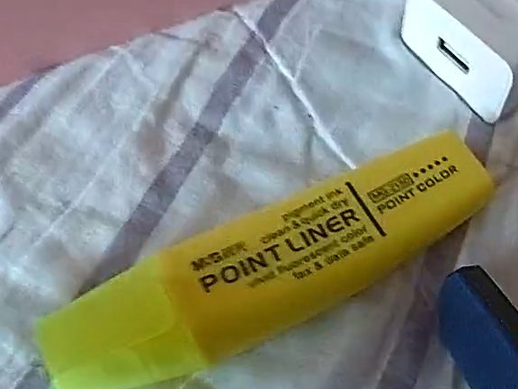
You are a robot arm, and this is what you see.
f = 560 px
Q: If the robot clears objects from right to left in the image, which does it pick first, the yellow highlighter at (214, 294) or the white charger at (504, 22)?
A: the white charger
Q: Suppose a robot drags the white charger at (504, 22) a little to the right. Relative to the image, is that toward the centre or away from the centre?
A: away from the centre
